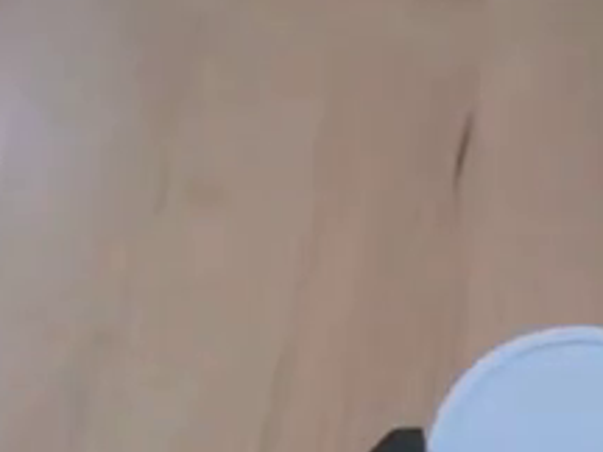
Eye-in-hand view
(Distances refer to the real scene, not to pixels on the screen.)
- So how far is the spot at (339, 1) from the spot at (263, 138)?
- 0.062m.
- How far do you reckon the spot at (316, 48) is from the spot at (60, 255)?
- 0.100m.
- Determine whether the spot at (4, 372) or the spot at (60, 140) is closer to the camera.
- The spot at (4, 372).
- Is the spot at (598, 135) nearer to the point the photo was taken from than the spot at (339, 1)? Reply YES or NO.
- YES.
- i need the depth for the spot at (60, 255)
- 0.268m.
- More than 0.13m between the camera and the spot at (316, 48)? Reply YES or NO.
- YES.
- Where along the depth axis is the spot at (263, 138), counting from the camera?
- 0.277m.
